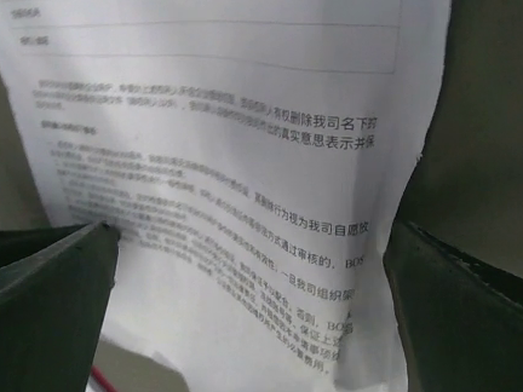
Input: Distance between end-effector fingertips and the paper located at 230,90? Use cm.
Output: 4.6 cm.
